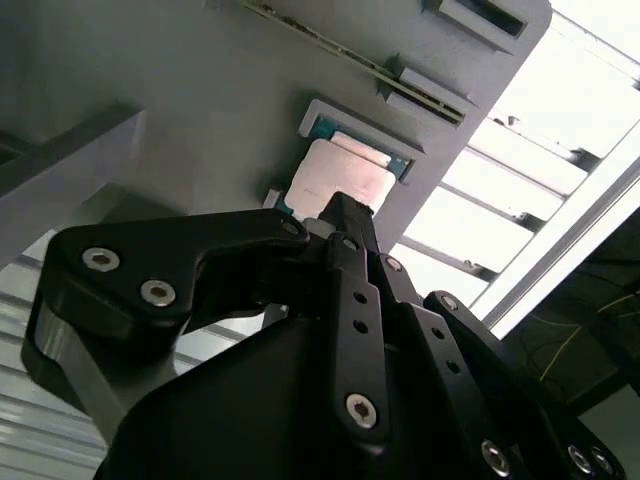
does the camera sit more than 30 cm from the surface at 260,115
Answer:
No
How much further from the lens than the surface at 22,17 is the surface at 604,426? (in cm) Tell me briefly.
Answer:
by 131.1 cm
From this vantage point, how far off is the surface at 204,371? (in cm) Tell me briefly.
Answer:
Roughly 6.7 cm.
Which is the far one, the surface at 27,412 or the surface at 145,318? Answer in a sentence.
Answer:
The surface at 27,412 sits farther back.
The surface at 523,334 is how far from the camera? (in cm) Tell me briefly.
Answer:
Around 137.0 cm.
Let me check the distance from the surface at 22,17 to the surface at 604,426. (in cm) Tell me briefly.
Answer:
Roughly 195.5 cm in a straight line.
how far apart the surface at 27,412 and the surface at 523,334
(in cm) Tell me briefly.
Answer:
Roughly 142.7 cm in a straight line.
